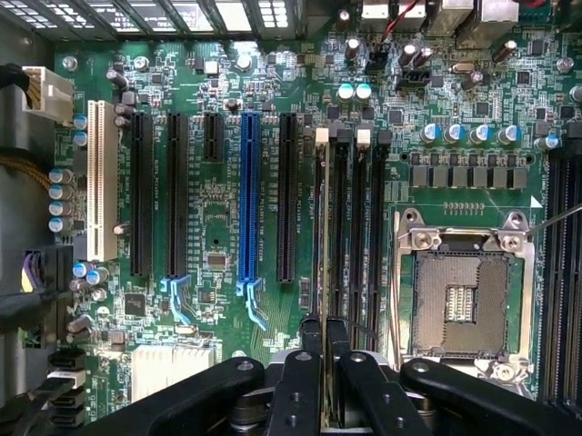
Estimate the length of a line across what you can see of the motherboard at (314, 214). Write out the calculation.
Actual size ≈ 27.0 cm
Opposite edges: (53, 228), (547, 202)
Apparent size = √((547 − 53)² + (228 − 202)²) = 495 px
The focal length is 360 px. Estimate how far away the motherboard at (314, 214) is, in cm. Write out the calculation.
Depth = focal length × actual size ÷ apparent size = 360 × 27.0 ÷ 495 = 19.6 cm
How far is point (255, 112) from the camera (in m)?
0.197
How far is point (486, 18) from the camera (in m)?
0.161
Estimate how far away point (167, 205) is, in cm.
20.0
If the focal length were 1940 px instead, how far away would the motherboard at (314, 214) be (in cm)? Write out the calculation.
Depth = focal length × actual size ÷ apparent size = 1940 × 27.0 ÷ 495 = 105.8 cm
